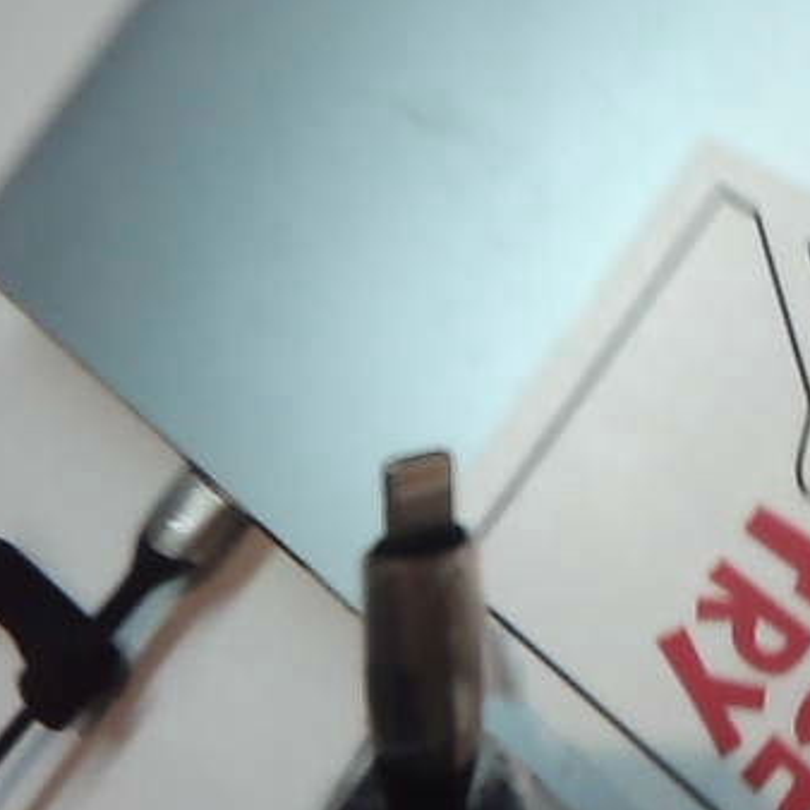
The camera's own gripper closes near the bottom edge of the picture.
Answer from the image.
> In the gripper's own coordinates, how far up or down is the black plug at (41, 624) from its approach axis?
Down 72 millimeters.
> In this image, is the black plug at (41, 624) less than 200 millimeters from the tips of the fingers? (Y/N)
Y.
